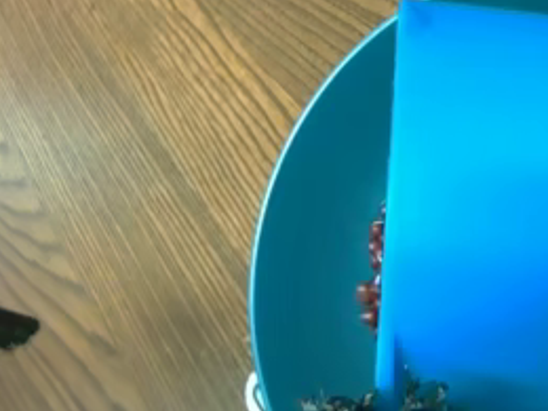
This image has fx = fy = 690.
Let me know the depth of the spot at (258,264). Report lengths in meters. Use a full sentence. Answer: Along the camera's viewing axis, the spot at (258,264) is 0.211 m out.
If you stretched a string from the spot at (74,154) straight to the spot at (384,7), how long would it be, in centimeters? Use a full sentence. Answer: A straight line from the spot at (74,154) to the spot at (384,7) would be 21.9 cm long.
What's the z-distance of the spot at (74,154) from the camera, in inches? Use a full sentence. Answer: Looking through the camera, the spot at (74,154) is about 17.5 in away.
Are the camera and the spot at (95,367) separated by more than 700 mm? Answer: No
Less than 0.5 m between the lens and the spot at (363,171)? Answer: Yes
